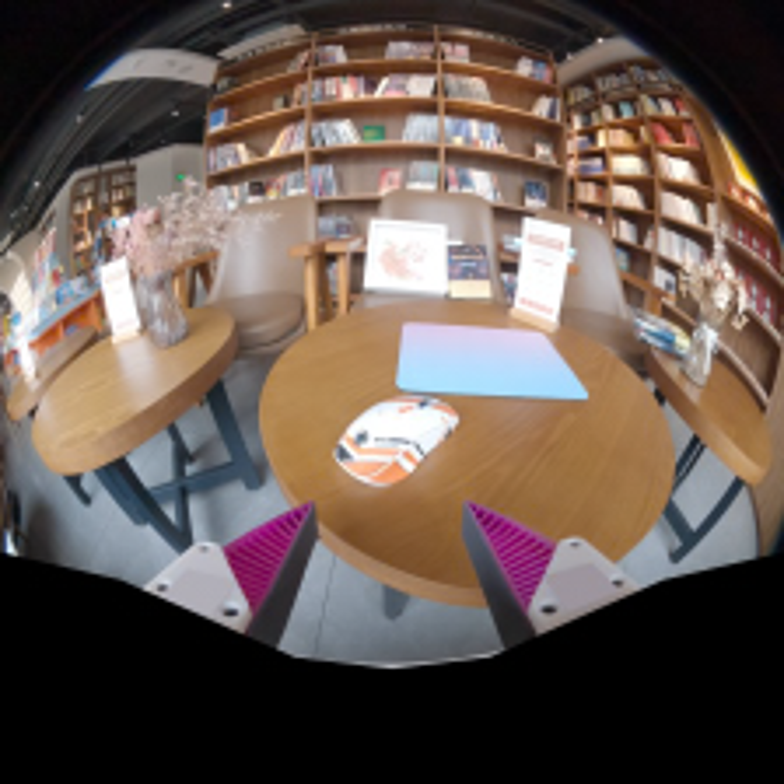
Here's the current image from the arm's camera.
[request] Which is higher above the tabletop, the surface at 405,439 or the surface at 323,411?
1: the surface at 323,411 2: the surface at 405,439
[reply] 2: the surface at 405,439
